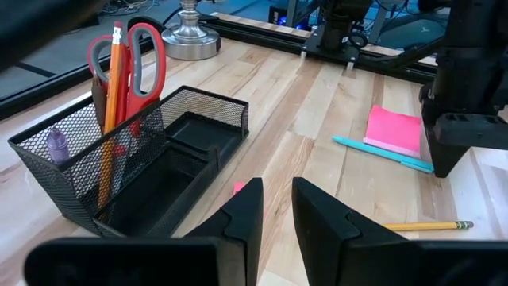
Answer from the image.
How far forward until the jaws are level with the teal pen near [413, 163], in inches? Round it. 9 in
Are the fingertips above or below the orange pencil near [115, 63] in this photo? below
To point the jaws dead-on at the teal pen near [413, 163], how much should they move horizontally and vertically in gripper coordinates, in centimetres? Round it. right 20 cm, then down 8 cm
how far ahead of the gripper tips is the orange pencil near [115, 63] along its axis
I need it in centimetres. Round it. 14 cm
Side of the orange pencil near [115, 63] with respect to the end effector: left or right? left
